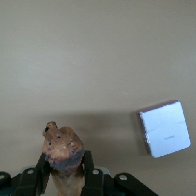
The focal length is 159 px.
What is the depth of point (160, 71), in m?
0.285
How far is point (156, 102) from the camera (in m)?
0.288
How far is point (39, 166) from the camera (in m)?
0.127
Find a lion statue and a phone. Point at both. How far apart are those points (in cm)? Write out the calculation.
Lion statue: pixel (62, 148), depth: about 13.4 cm
Phone: pixel (165, 129), depth: about 27.4 cm
Offset across the image: about 16.7 cm
Depth offset = 27.4 - 13.4 = 14.0 cm
Straight-line distance = sqrt(offset across the image^2 + depth offset^2) = sqrt(16.7^2 + 14.0^2) = 21.8 cm
